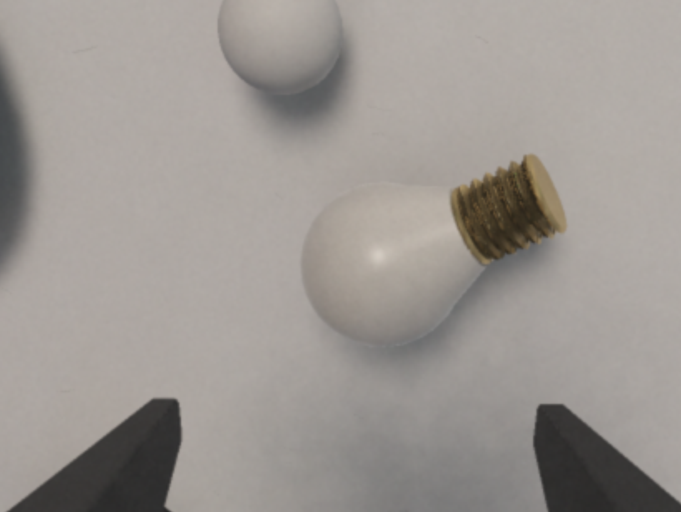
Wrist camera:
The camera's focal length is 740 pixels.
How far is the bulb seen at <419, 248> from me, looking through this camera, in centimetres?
21.1 centimetres
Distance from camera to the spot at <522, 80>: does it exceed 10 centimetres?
Yes
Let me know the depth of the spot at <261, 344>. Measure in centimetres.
29.8 centimetres
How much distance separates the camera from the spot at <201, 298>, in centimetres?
29.5 centimetres
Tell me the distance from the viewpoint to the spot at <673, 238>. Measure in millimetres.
234 millimetres
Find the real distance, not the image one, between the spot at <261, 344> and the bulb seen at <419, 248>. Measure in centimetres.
10.9 centimetres
